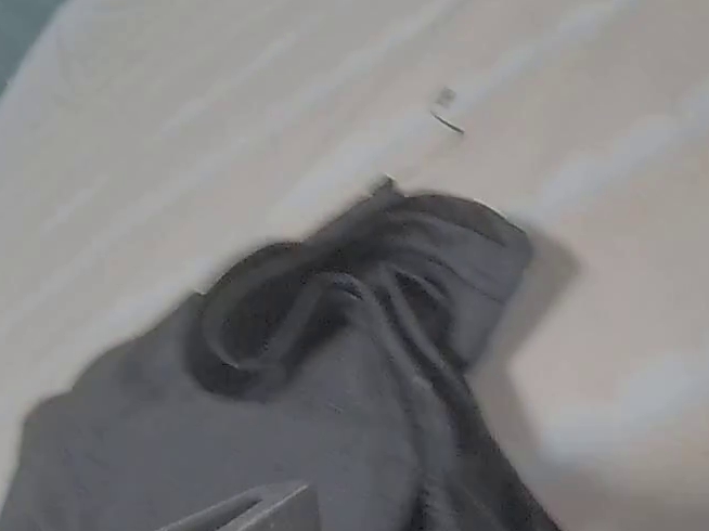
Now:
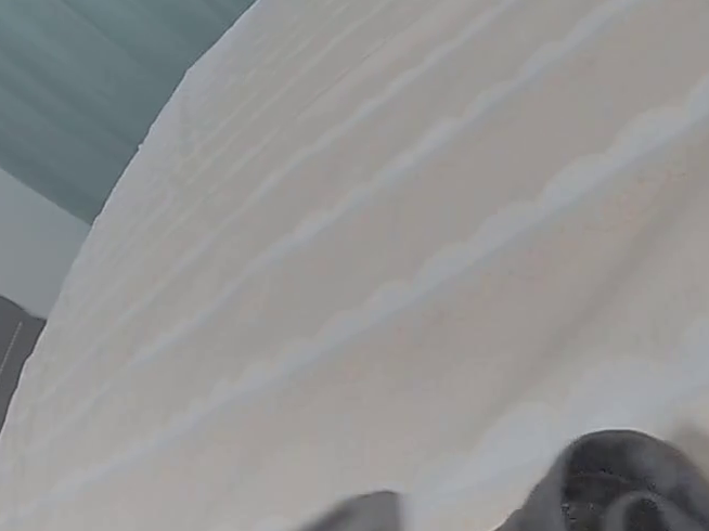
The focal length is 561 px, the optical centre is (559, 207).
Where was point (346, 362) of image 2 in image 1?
[214, 174]
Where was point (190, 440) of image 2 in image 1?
[94, 260]
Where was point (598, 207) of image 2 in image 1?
[363, 69]
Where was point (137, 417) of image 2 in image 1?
[42, 269]
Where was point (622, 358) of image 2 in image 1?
[360, 133]
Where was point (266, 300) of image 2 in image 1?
[155, 158]
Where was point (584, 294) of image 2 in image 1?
[349, 110]
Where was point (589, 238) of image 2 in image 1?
[355, 84]
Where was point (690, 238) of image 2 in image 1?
[401, 78]
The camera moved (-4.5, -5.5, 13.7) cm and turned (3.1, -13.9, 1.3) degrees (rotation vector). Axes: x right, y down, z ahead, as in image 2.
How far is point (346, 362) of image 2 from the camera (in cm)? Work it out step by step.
In image 1: (214, 174)
Lens distortion: too large to triangulate
Depth ~ 19.3 cm
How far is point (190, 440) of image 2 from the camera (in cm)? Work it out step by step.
In image 1: (94, 260)
Lens distortion: too large to triangulate
Depth ~ 23.4 cm
